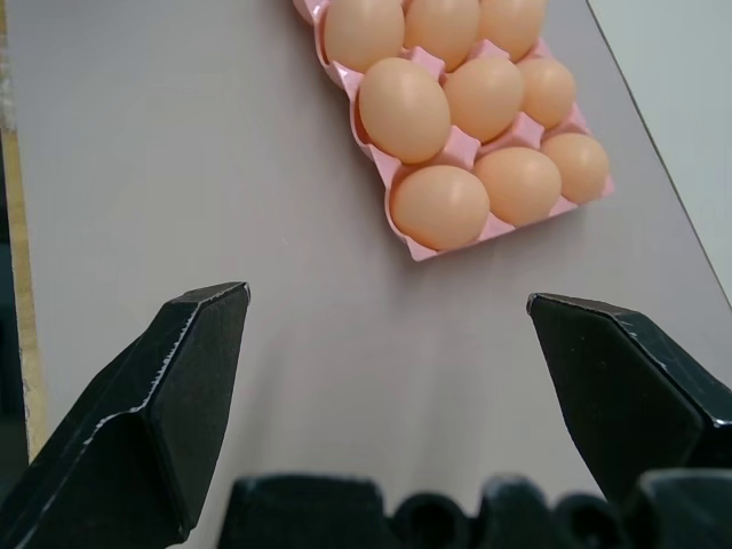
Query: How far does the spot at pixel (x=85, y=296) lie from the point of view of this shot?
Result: 17.8 centimeters
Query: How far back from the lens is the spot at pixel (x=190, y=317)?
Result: 7.0 centimeters
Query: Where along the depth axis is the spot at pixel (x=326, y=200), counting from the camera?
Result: 21.8 centimeters
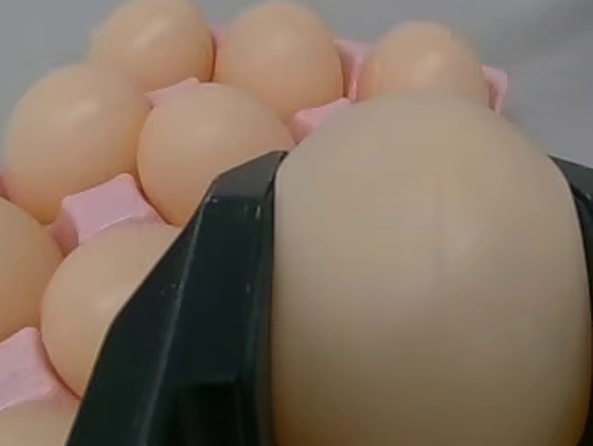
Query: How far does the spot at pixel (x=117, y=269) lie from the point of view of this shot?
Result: 13.6 centimeters
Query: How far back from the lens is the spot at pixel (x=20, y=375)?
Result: 13.5 centimeters
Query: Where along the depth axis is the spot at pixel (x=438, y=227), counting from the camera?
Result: 7.1 centimeters
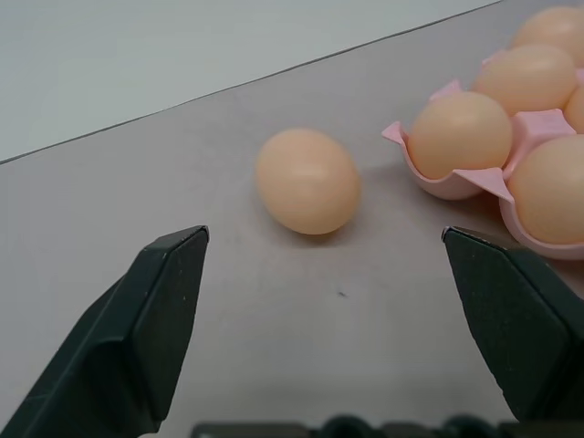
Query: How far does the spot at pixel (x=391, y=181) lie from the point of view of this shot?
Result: 16.6 centimeters
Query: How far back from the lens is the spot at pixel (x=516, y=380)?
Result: 7.1 centimeters
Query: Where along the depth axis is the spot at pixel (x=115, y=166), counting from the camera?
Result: 18.3 centimeters
